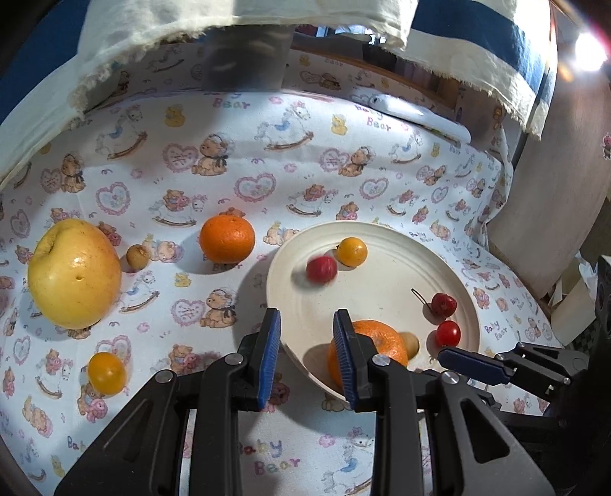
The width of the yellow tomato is 2.9 centimeters.
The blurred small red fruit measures 2.7 centimeters across.
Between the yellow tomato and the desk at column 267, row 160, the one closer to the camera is the desk.
